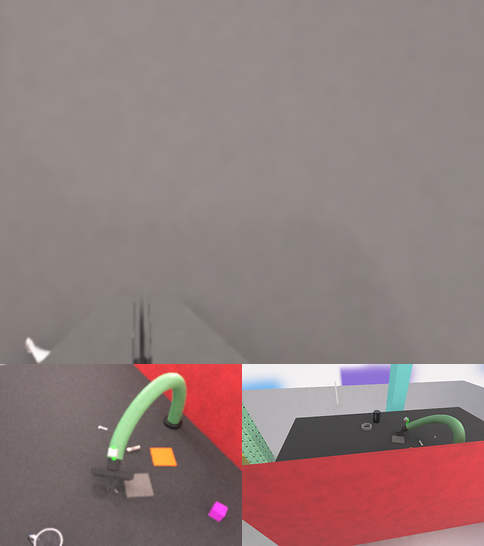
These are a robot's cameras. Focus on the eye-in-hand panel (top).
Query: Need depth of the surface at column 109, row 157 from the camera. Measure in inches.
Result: 6.7in.
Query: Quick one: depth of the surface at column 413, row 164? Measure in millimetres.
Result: 175mm.
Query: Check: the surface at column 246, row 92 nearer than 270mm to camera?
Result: Yes.
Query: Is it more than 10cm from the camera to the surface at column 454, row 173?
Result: Yes.
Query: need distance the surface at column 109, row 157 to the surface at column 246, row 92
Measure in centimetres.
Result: 5.4cm.
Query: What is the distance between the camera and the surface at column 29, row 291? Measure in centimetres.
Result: 14.1cm.
